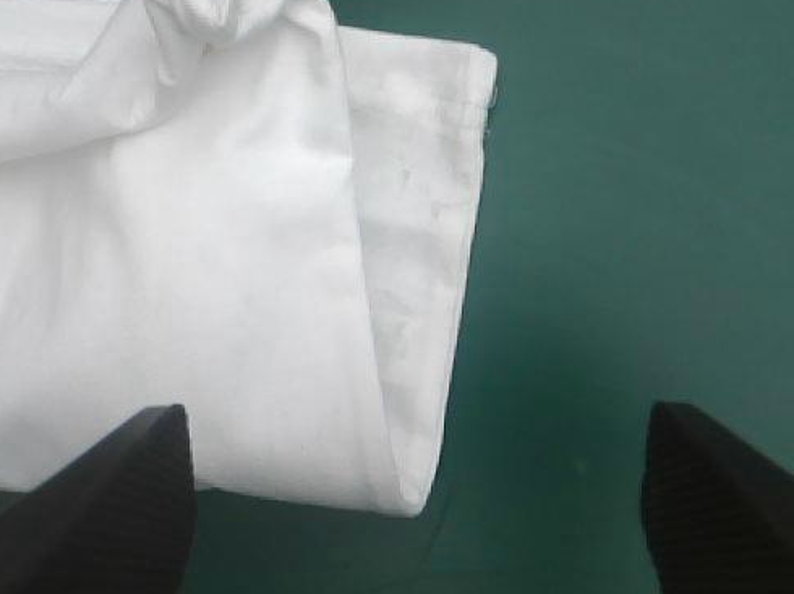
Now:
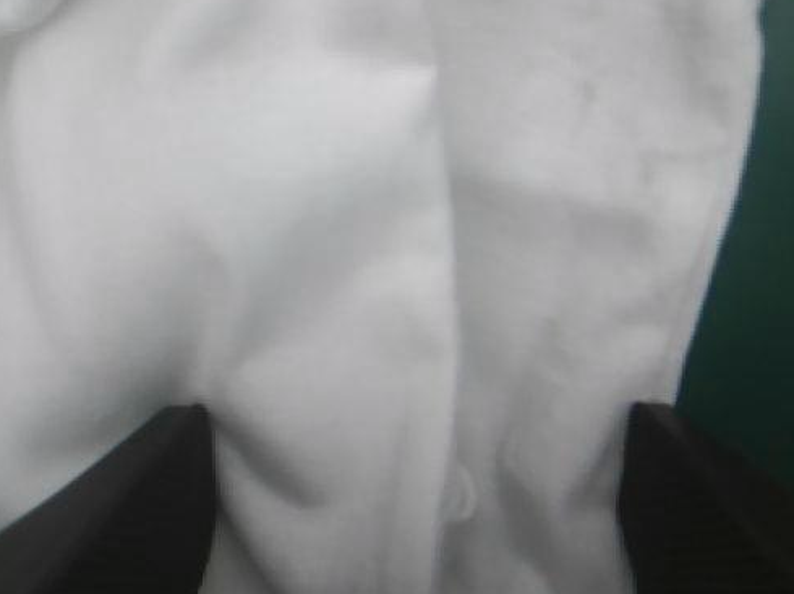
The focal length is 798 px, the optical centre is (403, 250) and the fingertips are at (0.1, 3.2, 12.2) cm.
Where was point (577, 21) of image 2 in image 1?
[401, 142]
